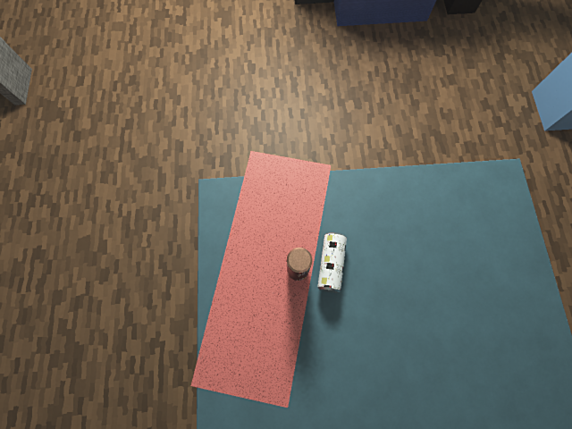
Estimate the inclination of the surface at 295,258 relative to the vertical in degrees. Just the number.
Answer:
90
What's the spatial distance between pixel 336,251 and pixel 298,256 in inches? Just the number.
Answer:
4.9
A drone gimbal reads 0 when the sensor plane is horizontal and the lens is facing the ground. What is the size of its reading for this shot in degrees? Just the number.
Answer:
18
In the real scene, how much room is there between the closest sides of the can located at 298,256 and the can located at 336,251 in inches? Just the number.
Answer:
0.9
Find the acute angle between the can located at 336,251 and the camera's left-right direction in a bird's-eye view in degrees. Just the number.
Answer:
81
